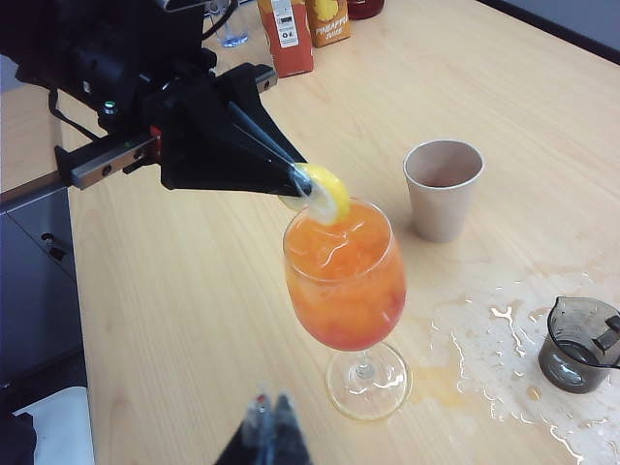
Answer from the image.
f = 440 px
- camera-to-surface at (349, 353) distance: 42.0 cm.
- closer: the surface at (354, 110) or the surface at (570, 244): The surface at (570, 244).
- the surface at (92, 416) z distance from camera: 42.5 cm.
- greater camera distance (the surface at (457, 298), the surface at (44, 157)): The surface at (44, 157).
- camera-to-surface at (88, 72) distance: 24.7 cm.
